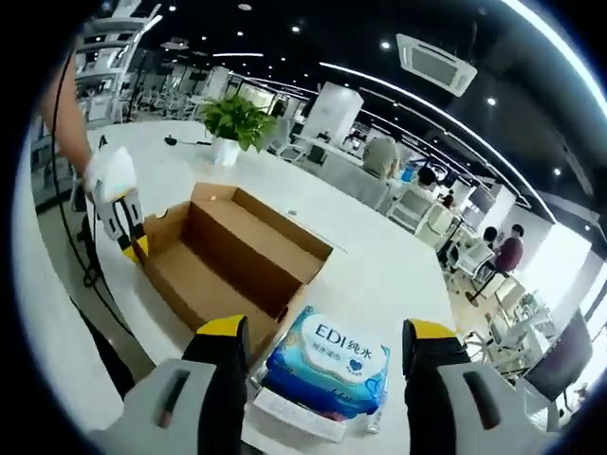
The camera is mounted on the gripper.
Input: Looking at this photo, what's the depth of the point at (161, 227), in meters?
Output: That's 0.295 m.
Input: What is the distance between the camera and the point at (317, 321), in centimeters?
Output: It's 22.2 cm away.
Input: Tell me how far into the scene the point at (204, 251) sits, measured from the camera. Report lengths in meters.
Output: The camera is 0.370 m from the point at (204, 251).
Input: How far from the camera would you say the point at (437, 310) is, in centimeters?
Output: Roughly 56.0 cm from the viewpoint.
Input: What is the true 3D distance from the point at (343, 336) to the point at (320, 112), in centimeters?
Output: Roughly 580.5 cm.
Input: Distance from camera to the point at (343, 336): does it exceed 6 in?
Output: Yes
